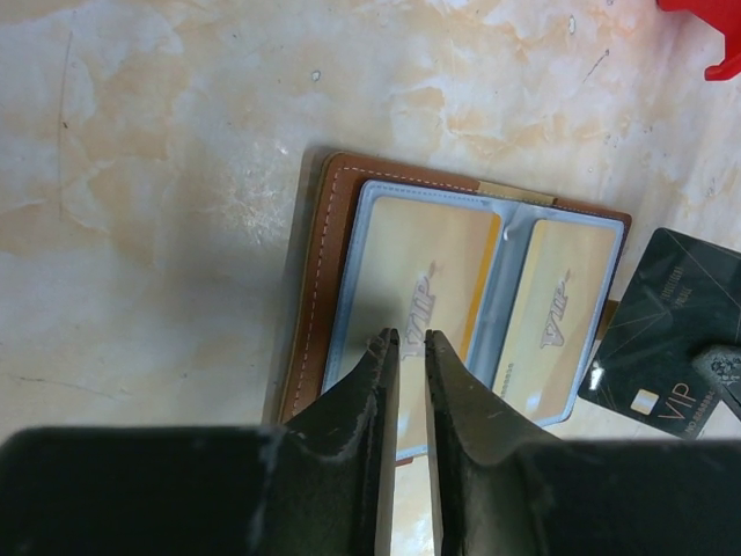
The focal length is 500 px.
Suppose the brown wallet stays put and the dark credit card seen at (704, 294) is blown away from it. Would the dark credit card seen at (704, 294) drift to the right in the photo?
yes
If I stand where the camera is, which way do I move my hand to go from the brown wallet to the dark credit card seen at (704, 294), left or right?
right
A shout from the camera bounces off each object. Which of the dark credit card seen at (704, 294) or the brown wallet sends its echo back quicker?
the brown wallet
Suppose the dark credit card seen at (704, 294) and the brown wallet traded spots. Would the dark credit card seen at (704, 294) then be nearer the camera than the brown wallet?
yes
